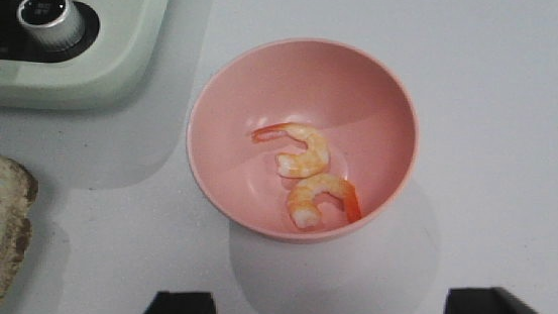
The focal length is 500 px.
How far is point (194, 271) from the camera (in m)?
0.317
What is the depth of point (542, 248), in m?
0.319
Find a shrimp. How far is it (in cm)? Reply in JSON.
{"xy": [304, 164], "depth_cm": 33.2}
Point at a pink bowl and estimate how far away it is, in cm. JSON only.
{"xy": [326, 85], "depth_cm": 33.2}
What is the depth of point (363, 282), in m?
0.312
